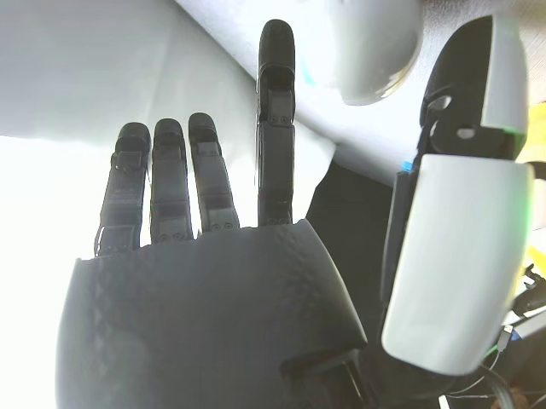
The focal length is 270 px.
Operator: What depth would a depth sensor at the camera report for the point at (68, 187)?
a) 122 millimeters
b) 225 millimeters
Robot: b
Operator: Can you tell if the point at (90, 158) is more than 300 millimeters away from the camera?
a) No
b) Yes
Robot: a
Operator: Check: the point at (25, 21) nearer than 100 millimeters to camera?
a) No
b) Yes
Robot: a
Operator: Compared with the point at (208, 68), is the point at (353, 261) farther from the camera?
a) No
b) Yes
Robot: b
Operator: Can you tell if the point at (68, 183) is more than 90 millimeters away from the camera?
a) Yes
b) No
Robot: a
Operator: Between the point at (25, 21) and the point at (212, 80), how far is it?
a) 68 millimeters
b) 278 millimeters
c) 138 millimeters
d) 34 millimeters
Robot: c
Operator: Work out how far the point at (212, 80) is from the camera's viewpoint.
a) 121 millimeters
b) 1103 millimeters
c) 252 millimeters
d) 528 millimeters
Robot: c
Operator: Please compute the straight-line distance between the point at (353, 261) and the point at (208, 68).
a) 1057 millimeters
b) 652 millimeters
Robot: b
